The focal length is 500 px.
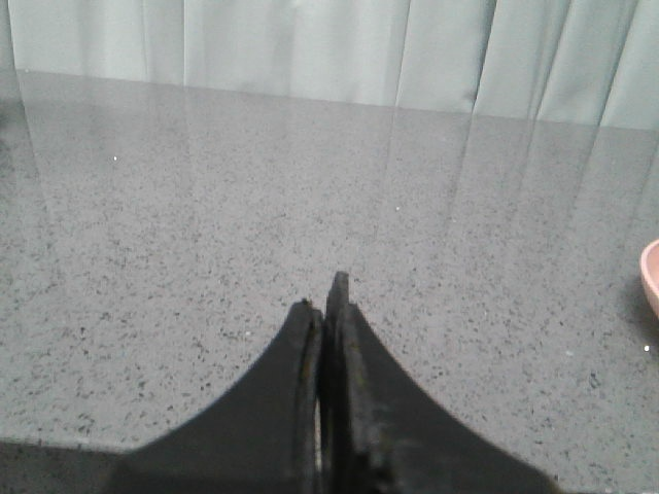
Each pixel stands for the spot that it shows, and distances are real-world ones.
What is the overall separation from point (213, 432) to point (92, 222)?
0.310 metres

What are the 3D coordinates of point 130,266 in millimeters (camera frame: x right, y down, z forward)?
(-115, 24, 293)

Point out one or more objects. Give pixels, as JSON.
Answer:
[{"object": "pink plate", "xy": [651, 281]}]

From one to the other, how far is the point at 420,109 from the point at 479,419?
0.603 m

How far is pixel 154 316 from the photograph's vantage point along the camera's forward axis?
25.2 centimetres

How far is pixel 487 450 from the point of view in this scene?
63 mm

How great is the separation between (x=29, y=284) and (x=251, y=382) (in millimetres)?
237

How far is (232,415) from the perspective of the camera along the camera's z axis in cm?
7.0

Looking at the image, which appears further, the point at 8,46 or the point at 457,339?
the point at 8,46

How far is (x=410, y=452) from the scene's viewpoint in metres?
0.061

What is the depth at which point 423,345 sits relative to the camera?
0.816 feet

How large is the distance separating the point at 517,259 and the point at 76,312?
26.6 centimetres

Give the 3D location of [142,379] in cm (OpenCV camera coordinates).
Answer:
(-7.9, 6.5, 21.3)

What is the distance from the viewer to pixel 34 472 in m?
0.182

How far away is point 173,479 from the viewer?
5.1 centimetres

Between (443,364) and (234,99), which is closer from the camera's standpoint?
(443,364)

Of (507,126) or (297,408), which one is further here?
(507,126)

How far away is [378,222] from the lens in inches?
14.81
